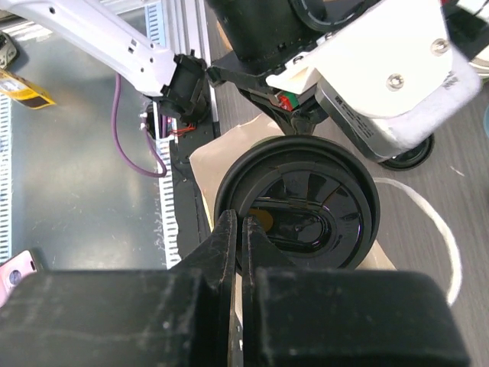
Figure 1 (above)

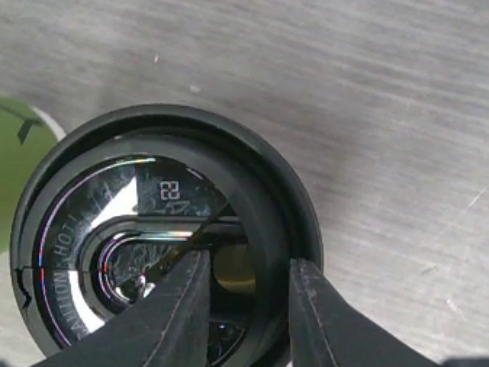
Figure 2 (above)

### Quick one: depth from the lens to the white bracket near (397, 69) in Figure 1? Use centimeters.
10

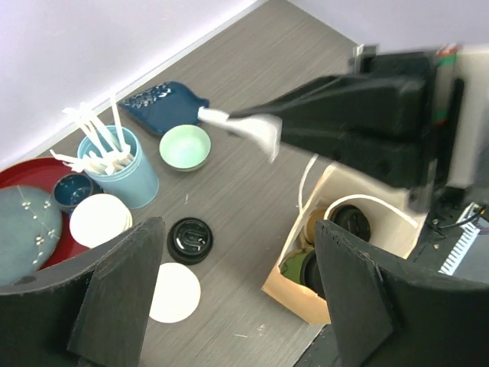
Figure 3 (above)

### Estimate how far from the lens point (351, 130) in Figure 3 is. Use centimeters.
16

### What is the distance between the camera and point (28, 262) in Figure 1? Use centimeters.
58

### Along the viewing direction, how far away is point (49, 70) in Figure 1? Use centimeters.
66

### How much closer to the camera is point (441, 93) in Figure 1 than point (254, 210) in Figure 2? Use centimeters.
4

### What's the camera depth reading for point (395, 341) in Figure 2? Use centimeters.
9

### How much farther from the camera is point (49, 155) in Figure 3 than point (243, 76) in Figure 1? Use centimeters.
53

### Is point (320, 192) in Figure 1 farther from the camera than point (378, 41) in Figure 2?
No

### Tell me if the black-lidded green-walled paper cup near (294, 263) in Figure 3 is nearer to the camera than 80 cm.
Yes

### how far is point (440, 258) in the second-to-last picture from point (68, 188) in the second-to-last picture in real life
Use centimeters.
15

